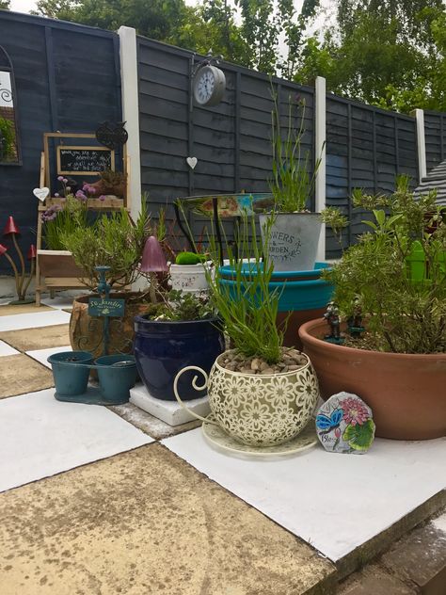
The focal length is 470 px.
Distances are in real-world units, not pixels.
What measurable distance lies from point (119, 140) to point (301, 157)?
321 centimetres

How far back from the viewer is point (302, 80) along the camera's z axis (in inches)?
502

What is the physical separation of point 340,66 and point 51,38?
11925mm

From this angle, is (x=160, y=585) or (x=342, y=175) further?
(x=342, y=175)

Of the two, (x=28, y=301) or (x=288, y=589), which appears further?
(x=28, y=301)

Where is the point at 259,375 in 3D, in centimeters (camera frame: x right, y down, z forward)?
(11, 23, 138)

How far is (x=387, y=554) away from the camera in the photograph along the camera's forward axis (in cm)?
101

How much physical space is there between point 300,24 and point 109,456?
14.8m

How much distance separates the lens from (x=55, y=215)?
4125mm

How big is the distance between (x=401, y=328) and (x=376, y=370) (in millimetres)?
178

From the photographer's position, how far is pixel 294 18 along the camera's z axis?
13492mm

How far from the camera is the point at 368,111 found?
304 inches

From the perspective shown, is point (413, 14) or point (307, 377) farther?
point (413, 14)

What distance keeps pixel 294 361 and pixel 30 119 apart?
4.03 metres

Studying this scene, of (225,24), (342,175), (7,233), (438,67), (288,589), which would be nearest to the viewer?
(288,589)

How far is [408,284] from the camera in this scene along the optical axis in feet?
4.77

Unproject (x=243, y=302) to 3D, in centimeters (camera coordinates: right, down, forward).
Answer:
(6, 2, 147)

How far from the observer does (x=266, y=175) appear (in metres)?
6.22

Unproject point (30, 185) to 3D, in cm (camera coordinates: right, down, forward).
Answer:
(-185, -107, 448)

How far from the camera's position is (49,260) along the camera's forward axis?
398 centimetres

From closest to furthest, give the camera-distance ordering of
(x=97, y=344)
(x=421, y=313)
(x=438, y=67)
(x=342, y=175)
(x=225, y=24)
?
(x=421, y=313), (x=97, y=344), (x=342, y=175), (x=438, y=67), (x=225, y=24)

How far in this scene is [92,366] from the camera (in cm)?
181

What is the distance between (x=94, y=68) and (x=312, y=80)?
11.3ft
